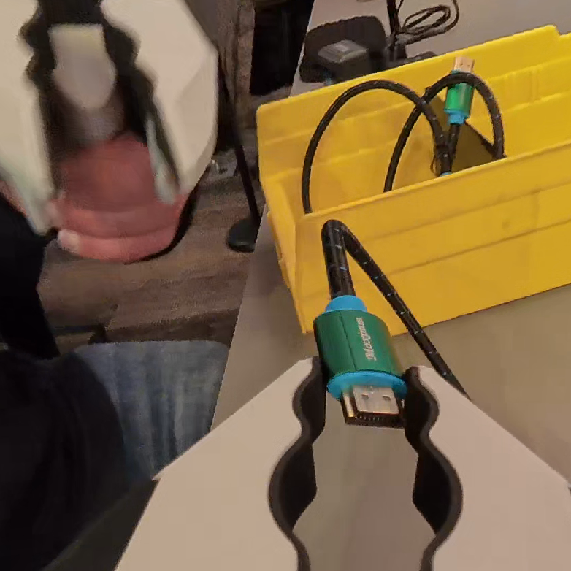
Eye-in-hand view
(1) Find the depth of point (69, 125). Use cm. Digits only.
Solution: 26.0
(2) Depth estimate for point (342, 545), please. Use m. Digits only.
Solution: 0.260
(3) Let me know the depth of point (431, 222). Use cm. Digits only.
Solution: 34.3
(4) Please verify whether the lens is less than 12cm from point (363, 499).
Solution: Nope.
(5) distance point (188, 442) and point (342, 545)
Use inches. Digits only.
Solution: 6.3
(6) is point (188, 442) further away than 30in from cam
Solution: Nope.
